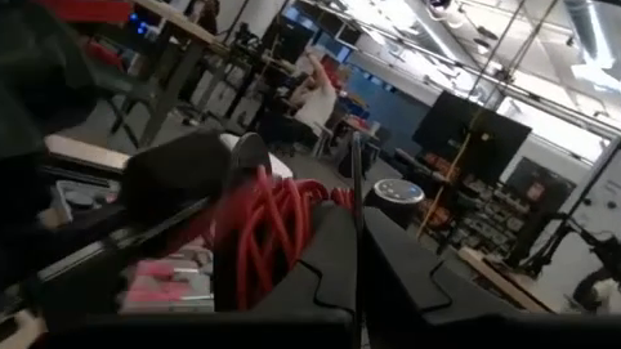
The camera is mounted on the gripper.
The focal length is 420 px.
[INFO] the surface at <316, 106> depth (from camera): 375.4 centimetres.
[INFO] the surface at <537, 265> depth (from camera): 285.7 centimetres.
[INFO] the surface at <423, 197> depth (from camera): 104.8 centimetres.
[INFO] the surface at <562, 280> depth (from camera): 298.3 centimetres.
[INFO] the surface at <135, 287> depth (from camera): 49.8 centimetres.
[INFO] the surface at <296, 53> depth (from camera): 384.0 centimetres.
